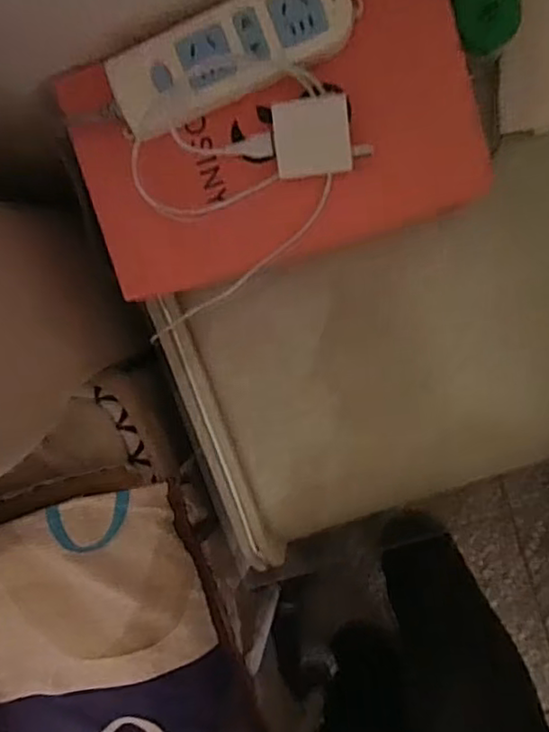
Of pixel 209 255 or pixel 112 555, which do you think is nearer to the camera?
pixel 209 255

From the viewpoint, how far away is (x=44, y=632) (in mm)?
563

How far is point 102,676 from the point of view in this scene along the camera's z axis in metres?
0.56

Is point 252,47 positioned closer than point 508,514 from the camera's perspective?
Yes

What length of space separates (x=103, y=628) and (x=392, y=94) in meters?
0.50

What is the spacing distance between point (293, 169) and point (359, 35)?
0.12 metres

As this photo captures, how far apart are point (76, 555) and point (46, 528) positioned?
0.113 feet

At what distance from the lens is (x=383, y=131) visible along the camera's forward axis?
482 millimetres

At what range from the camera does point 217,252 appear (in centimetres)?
49.8

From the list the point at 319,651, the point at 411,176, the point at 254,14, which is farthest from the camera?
the point at 319,651

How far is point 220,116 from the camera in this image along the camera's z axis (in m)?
0.46

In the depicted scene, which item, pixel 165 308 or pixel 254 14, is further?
pixel 165 308

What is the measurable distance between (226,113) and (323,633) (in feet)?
2.78

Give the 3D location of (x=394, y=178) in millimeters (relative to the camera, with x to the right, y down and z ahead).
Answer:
(93, -145, 494)

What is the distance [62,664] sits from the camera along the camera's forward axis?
0.57m

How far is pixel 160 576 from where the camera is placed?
0.57 m

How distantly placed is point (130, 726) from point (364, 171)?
0.52 metres

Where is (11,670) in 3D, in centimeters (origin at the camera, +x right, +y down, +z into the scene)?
(-23.6, 27.3, 57.0)

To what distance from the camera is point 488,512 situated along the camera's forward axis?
103.5cm

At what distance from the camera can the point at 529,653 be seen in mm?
1050

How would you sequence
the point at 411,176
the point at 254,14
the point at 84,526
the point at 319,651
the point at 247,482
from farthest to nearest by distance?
the point at 319,651 > the point at 247,482 > the point at 84,526 > the point at 411,176 > the point at 254,14

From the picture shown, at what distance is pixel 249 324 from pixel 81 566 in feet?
0.86

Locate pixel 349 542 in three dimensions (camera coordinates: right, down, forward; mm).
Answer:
(129, 302, 1079)
